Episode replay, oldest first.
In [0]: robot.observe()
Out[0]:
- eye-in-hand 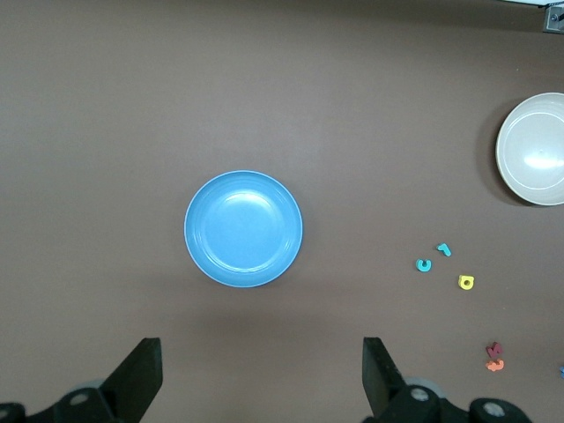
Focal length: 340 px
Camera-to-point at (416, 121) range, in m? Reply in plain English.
From where the picture was taken, the point at (416, 121) is about 0.606 metres away.
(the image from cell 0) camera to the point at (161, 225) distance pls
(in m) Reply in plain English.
The point at (161, 225) is at a depth of 0.591 metres.
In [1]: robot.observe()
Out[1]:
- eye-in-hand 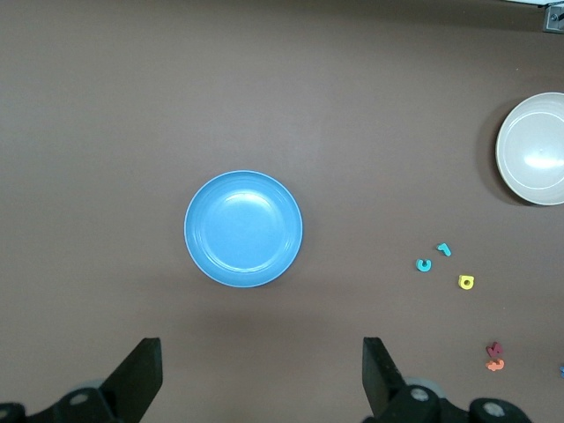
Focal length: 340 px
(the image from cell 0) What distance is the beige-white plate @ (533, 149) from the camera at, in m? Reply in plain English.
Seen from the camera, the beige-white plate @ (533, 149) lies at a depth of 0.618 metres.
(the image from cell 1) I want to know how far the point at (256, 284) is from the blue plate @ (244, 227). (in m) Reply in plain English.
The estimated distance from the blue plate @ (244, 227) to the point at (256, 284) is 0.099 metres.
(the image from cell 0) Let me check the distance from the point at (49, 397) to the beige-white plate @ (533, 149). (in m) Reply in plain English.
The estimated distance from the beige-white plate @ (533, 149) to the point at (49, 397) is 0.973 metres.
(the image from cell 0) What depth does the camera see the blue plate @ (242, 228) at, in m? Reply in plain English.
The estimated depth of the blue plate @ (242, 228) from the camera is 0.592 metres.
